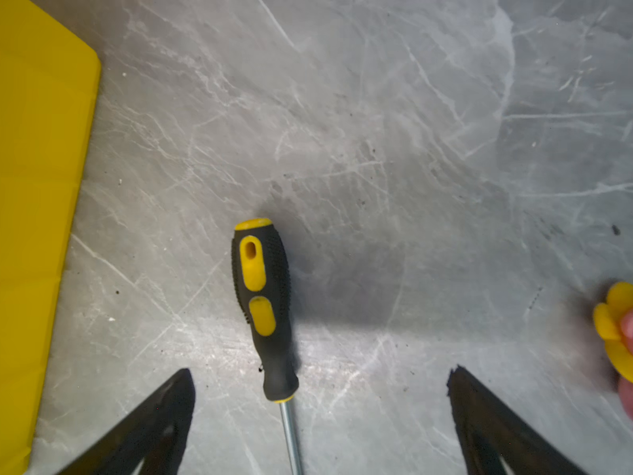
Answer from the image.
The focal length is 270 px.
### Tell me how far into the scene the surface at (260, 414) sits, measured from the camera.
0.149 meters

### Tell me how far into the scene the surface at (358, 442) sits, measured from the camera.
0.148 meters

### Tell me how far into the scene the surface at (488, 242) sits, measured from the camera.
0.139 meters

### Tell me how far into the scene the surface at (586, 80) sits, measured from the camera.
0.133 meters

### Tell me how far into the scene the surface at (626, 74) sits, measured from the camera.
0.132 meters

### Tell me how far into the scene the surface at (464, 25) sits, measured from the camera.
0.133 meters

### What's the z-distance of the surface at (355, 305) from the camera?
0.144 meters

### Estimate the distance that separates the surface at (488, 242) and the surface at (358, 442).
0.124 meters

